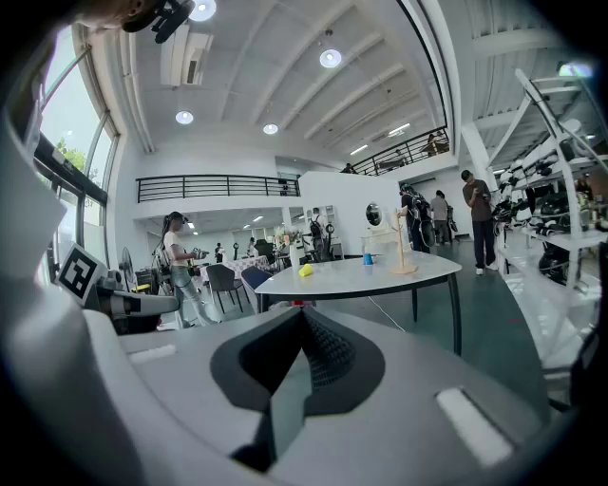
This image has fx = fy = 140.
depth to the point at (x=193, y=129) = 388.7 cm
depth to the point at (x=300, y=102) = 443.3 cm
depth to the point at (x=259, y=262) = 247.4 cm
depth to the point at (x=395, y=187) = 326.5 cm
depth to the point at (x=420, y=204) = 197.3 cm
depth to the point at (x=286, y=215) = 584.3 cm
